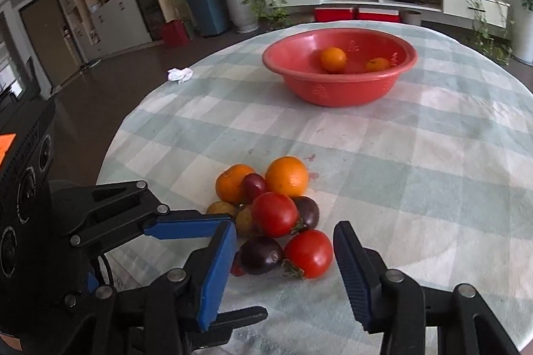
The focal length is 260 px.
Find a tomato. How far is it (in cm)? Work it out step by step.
Position in the image: (273, 212)
Opposite edges: (258, 196), (291, 229)
Size in pixels = sqrt((291 - 258)^2 + (229 - 196)^2) = 47 px
Real size ≈ 3.1 cm
Depth = focal length * real size / size in pixels = 260 * 3.1 / 47 = 17.1 cm
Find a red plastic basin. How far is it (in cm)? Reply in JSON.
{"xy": [292, 57], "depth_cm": 35.3}
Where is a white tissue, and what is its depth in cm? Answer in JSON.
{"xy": [176, 74], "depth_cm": 43.3}
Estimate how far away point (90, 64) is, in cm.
389.5
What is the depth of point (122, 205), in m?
0.146
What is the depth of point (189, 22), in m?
2.551
